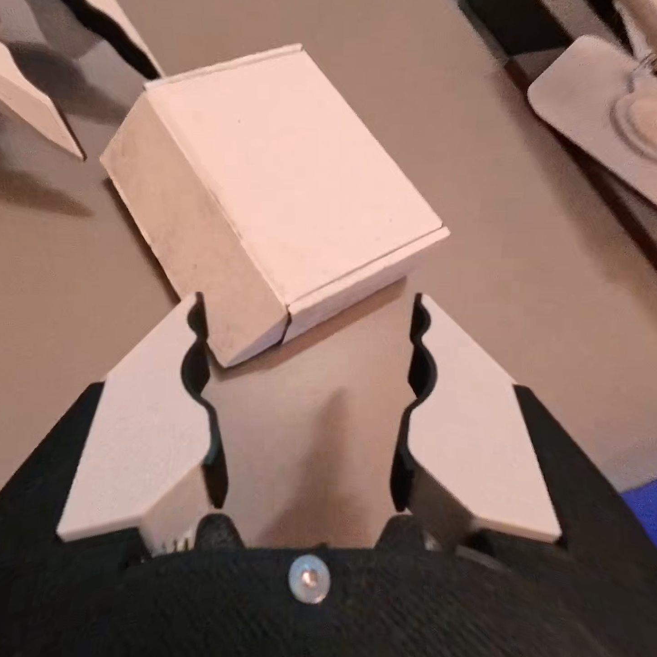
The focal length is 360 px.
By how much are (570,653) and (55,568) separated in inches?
2.74

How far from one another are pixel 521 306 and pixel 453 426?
0.723 ft

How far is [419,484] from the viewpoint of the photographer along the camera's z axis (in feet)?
0.23

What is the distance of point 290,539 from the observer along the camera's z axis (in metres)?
0.18

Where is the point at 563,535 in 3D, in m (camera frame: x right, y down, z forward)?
(0.038, 0.033, 0.061)

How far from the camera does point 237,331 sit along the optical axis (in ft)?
0.60

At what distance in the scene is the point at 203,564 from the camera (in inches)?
1.98

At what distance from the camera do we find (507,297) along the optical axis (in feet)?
0.87

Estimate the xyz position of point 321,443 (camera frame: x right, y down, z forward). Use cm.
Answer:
(-0.5, 6.4, 20.3)

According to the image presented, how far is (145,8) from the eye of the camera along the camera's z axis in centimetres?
28.0

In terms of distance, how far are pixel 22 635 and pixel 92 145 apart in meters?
0.27

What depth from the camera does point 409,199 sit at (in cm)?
20.8

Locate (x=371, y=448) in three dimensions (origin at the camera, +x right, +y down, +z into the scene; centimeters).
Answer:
(2.4, 6.8, 20.9)

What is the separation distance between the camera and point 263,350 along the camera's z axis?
21.3 cm

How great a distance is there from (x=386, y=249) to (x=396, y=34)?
0.28 metres

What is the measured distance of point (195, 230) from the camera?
7.35 inches
